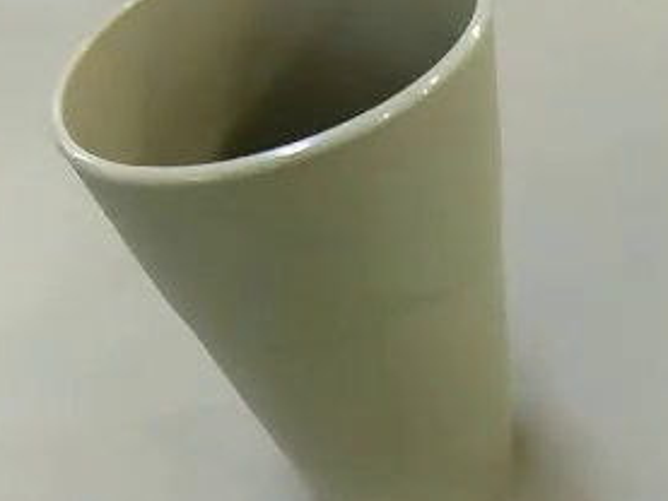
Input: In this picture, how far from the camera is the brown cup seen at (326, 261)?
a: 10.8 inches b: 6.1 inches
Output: b
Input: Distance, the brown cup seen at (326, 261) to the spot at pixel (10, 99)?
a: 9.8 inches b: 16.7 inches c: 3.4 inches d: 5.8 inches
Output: b
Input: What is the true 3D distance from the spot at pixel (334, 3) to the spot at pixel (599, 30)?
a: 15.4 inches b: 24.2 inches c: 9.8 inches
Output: c
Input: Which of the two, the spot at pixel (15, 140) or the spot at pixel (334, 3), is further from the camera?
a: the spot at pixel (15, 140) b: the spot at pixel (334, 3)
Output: a
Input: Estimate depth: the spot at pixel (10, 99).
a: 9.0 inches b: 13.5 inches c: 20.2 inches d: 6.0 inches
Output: c
